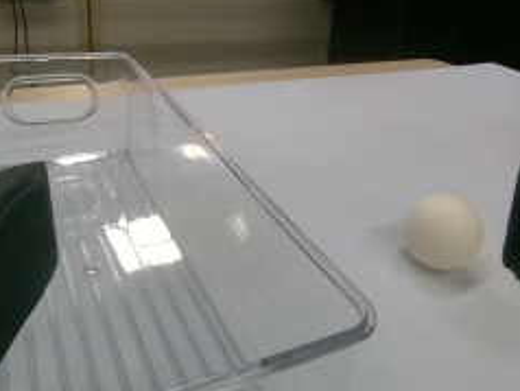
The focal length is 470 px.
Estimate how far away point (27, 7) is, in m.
1.34
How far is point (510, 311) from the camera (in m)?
0.23
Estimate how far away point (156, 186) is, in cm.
27.9
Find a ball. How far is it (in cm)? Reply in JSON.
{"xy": [444, 232], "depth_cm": 23.1}
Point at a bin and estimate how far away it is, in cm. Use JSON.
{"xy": [127, 237], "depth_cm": 25.2}
